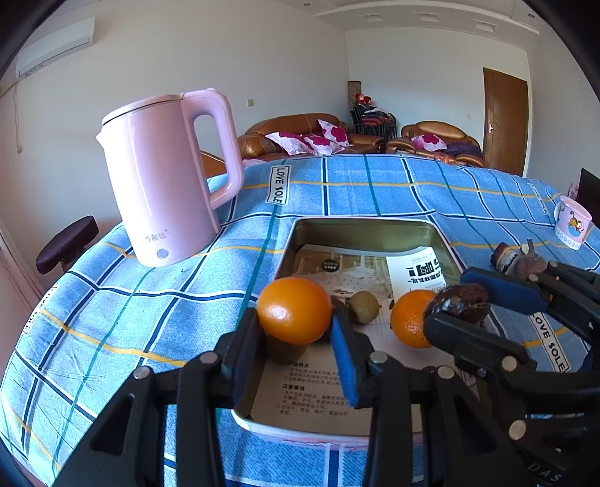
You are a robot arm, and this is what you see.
**Suppose a half-photo thumbnail must exclude the pink kettle at 149,141. Which half, left or right, should it show?**
right

**In image pixel coordinates, with x growing rightward, does the pink kettle at 149,141 have a larger x value than the orange at 294,308?**
no

**With +z pointing forward from the camera, does the pink kettle at 149,141 have the greater z coordinate compared with the orange at 294,308?**
yes

**If a grayscale depth render shows close things white and distant things black, which would be blacker, the small greenish-brown fruit at 363,305 or the orange at 294,308?**
the small greenish-brown fruit

**If the blue checked cloth at 115,315 gets towed away from the middle of the image, which side goes last, left or right?**
right

**In a Cartesian frame with y pointing up over the image, would subtracting the y of the small greenish-brown fruit at 363,305 from the y of the pink kettle at 149,141 give a positive or negative number?**
positive

